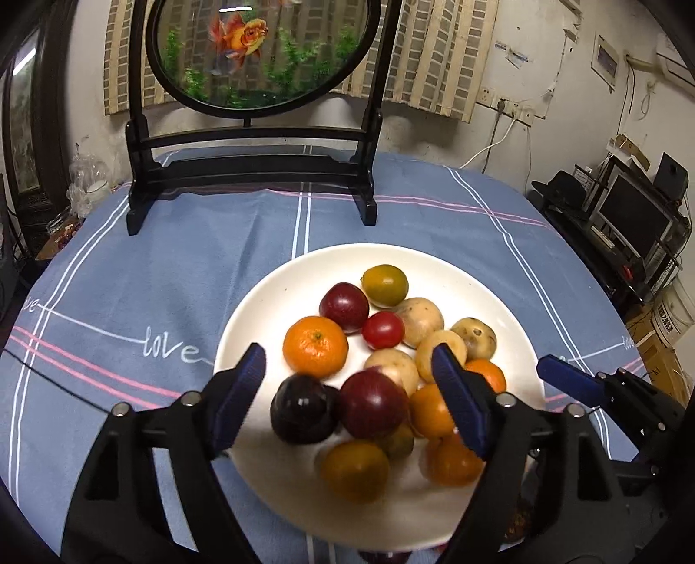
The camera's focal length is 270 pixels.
Report the depth value at the white plate at (261,304). In m, please. Use a full sentence.
The distance between the lens and the white plate at (261,304) is 0.200 metres.

What's the distance from my viewpoint to the small red tomato at (383,330) in m? Use a full sentence.
The distance from the camera to the small red tomato at (383,330) is 0.190 metres.

Can you tell if the surface at (348,273) is more than 0.2 metres away from the camera?
Yes.

What is the direct line distance between the black stand at (256,174) and the small red tomato at (383,330) in m? Use a full sentence.
The black stand at (256,174) and the small red tomato at (383,330) sit about 0.285 metres from each other.

